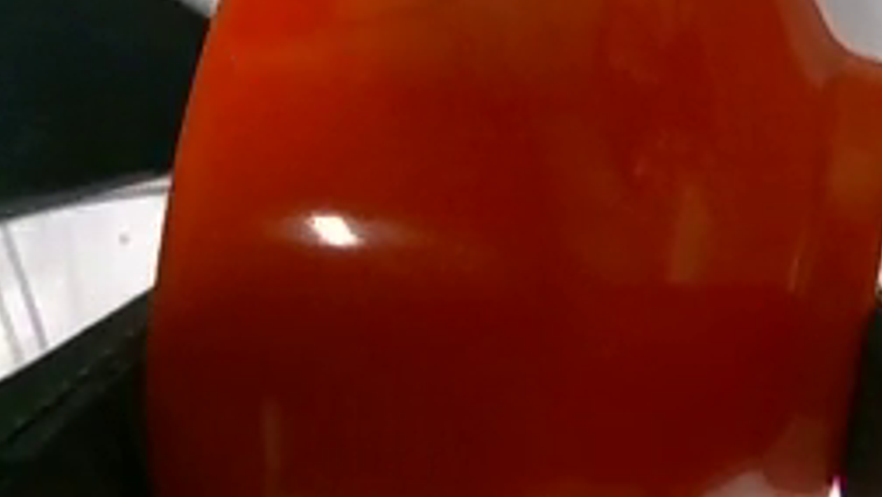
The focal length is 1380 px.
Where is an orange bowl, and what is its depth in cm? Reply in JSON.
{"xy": [537, 166], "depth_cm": 11.5}
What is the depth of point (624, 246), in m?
0.118
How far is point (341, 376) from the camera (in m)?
0.114
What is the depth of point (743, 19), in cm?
13.0
